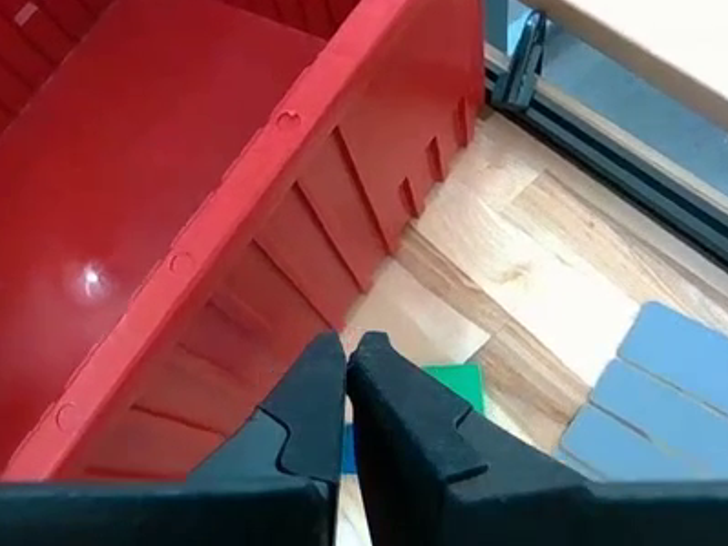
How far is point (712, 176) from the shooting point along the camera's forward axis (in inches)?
15.40

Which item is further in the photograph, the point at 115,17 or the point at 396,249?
the point at 115,17

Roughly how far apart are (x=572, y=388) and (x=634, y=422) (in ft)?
0.119

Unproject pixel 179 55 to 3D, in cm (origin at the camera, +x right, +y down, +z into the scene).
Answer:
(-16.5, -19.4, 51.3)

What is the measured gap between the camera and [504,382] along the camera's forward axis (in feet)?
1.226

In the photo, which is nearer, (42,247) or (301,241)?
(301,241)

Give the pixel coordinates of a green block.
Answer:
(458, 388)

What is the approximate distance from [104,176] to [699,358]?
1.464 ft

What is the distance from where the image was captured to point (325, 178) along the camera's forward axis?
0.840ft

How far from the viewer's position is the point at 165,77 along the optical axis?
1.664 feet

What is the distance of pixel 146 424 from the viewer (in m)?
0.231

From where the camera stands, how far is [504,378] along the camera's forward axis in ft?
1.229

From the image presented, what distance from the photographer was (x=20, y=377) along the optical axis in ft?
1.416

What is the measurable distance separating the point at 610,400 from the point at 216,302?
0.244 metres

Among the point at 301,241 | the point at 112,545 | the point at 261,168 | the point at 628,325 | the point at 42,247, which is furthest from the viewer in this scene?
the point at 42,247

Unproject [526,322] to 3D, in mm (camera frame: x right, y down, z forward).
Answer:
(100, 30, 385)

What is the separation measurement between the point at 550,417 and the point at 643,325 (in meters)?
0.078

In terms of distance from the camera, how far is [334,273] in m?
0.333
